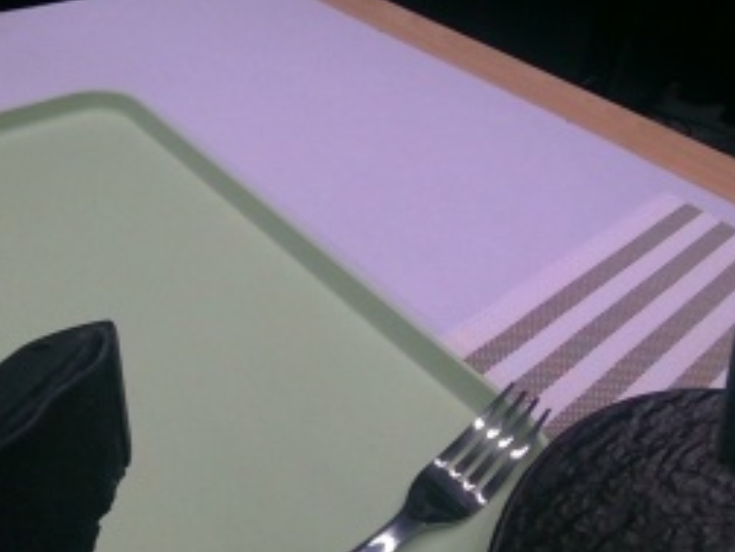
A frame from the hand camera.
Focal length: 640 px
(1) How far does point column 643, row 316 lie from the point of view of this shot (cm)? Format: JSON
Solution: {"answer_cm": 30.5}
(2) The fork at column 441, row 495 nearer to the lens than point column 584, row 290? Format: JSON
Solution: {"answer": true}
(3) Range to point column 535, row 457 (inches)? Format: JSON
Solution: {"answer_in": 8.4}
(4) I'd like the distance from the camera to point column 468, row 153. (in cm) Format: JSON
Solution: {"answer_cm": 41.7}
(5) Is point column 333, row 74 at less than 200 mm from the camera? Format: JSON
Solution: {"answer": false}
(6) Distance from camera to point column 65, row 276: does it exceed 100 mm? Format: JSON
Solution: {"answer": true}
